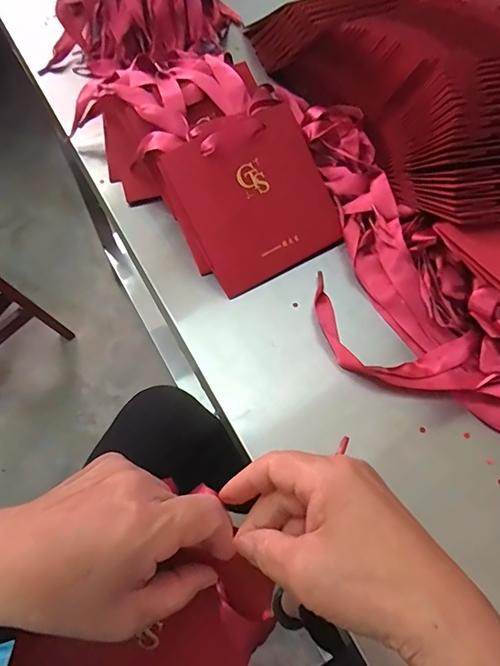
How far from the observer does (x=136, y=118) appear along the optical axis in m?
0.439

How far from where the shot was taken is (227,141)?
15.44 inches

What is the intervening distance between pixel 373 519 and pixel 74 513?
140 millimetres

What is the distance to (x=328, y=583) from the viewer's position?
19.2cm

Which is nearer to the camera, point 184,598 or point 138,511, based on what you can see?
point 138,511

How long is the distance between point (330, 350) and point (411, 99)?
0.259 meters

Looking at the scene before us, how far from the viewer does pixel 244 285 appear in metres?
0.415

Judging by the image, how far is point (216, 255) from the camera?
0.413 meters

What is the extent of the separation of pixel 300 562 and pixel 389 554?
4.1cm

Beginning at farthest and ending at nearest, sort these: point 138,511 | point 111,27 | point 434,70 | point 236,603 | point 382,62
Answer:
1. point 111,27
2. point 382,62
3. point 434,70
4. point 236,603
5. point 138,511

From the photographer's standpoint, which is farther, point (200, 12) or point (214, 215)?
point (200, 12)

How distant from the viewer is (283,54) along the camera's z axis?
538 millimetres

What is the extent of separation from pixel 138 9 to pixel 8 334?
34.03 inches

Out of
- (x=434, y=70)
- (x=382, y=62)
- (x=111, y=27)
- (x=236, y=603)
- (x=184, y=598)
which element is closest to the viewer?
(x=184, y=598)

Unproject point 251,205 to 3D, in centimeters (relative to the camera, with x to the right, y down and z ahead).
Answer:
(0.1, -12.0, 40.9)

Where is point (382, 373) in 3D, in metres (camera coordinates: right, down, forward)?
(0.113, 0.035, 0.370)

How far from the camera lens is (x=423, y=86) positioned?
405mm

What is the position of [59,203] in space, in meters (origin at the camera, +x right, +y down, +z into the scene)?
(-0.699, -0.477, 1.592)

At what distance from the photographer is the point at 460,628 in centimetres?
17.4

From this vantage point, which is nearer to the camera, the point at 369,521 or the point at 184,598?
the point at 369,521

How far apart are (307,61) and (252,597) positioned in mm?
552

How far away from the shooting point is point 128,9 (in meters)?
0.536

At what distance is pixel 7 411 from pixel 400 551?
1.300 metres
